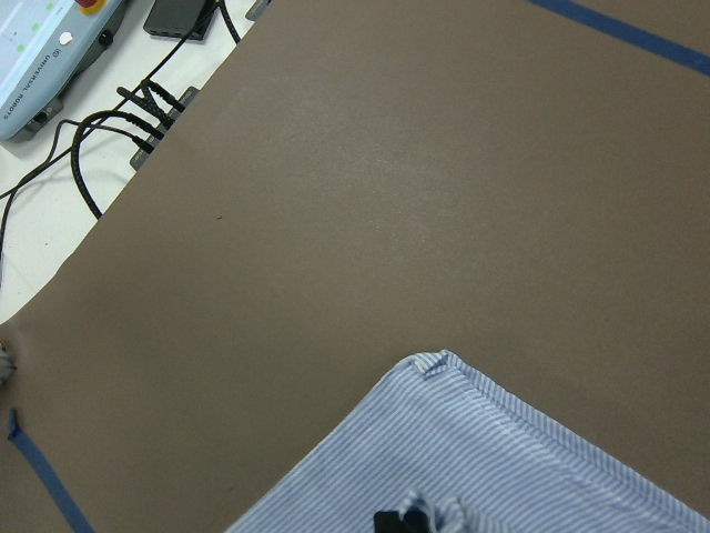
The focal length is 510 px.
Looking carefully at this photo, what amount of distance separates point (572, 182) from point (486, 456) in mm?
140

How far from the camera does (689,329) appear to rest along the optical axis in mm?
225

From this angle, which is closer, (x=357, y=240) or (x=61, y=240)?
(x=357, y=240)

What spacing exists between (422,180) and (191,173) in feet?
0.505

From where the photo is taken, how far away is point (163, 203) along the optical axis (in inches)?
13.24

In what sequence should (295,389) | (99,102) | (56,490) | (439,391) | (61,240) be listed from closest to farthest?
(439,391) < (295,389) < (56,490) < (61,240) < (99,102)

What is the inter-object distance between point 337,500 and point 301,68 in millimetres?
257

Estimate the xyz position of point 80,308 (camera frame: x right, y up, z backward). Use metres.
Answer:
(-0.180, -0.028, -0.334)

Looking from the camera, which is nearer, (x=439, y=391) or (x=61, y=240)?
(x=439, y=391)

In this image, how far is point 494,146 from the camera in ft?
0.909

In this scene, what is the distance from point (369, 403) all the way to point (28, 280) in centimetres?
40.9

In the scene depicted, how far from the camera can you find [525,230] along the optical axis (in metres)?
0.259

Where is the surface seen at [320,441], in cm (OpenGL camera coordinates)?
(-1.9, -9.0, -26.2)

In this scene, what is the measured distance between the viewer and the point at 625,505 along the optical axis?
0.679 feet

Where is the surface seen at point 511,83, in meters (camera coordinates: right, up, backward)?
(0.086, 0.100, -0.284)

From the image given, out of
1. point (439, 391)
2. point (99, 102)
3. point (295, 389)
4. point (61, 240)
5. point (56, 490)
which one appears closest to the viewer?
point (439, 391)

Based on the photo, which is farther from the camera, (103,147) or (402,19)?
(103,147)

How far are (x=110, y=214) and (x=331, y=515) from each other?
241 millimetres

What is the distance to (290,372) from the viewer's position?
277 millimetres

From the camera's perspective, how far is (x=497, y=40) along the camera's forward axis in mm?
294

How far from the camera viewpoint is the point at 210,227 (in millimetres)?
320

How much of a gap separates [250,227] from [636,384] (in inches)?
8.65

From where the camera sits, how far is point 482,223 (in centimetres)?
26.7
